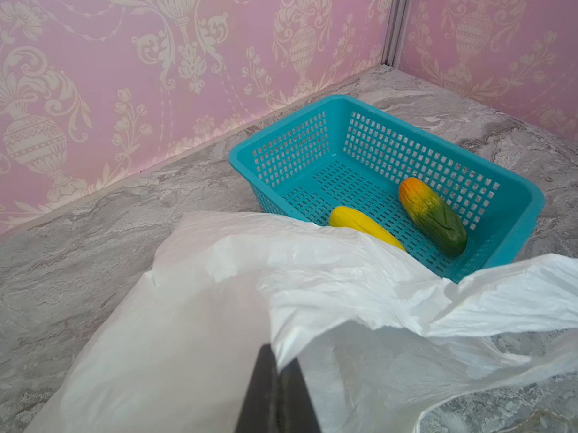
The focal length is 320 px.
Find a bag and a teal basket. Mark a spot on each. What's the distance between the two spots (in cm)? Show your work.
Bag: at (355, 300), depth ≈ 11.7 cm
Teal basket: at (336, 155), depth ≈ 61.5 cm
Gap in the image plane ≈ 11.9 cm
Depth gap = 61.5 - 11.7 = 49.8 cm
Distance = √(gap in the image plane² + depth gap²) = √(11.9² + 49.8²) = 51.2 cm
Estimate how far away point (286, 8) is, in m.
0.664
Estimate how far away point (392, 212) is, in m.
0.510
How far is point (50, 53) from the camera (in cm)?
46.5
